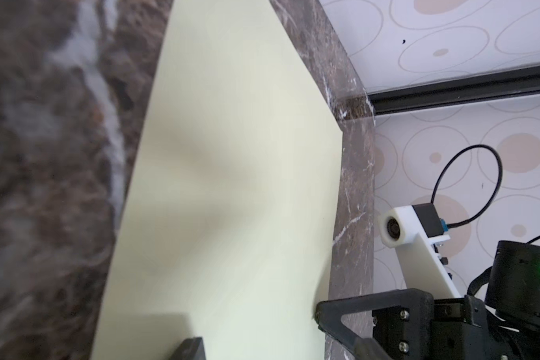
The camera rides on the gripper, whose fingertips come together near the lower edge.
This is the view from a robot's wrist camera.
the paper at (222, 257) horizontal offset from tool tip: Left: 0.024m.
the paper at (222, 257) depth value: 0.113m.
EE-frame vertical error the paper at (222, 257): Up: 0.017m.
